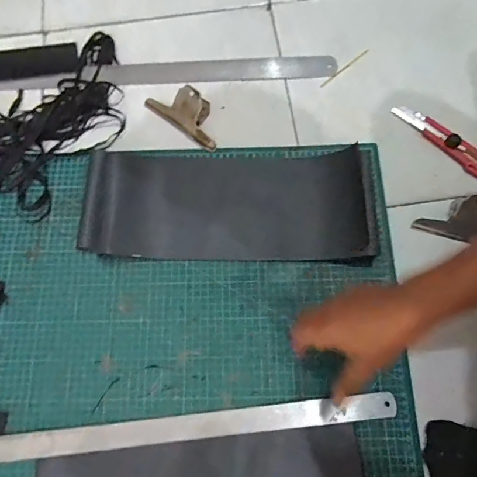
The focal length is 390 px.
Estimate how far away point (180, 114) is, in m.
0.574
